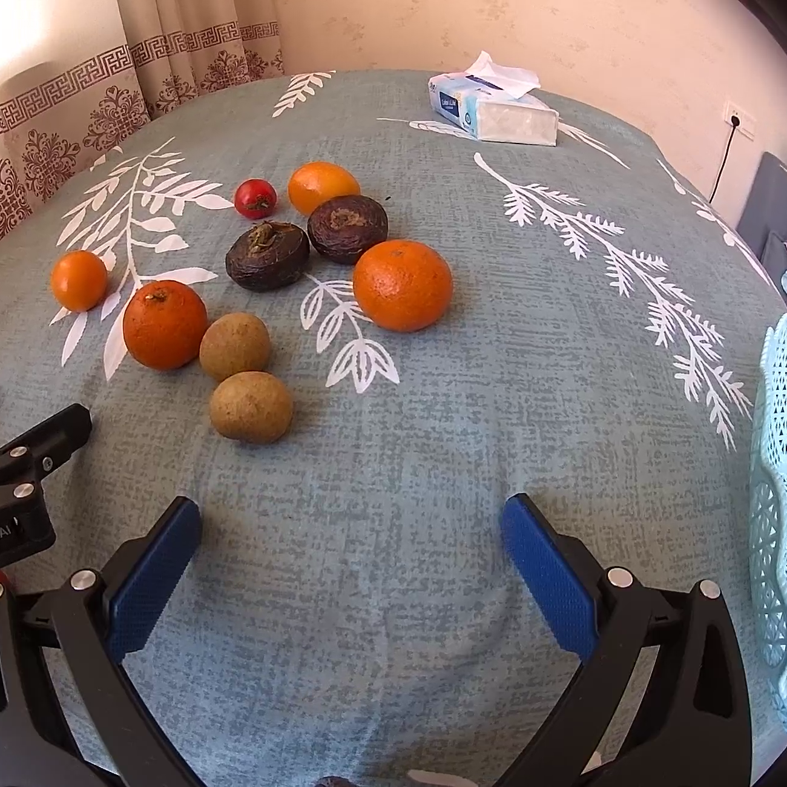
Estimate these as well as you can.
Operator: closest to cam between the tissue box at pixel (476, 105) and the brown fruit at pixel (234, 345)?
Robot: the brown fruit
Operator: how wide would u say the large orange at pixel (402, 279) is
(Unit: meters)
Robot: 0.038 m
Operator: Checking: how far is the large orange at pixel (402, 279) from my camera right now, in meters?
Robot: 0.130 m
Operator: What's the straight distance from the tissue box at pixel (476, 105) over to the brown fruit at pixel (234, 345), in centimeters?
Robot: 30.1 cm
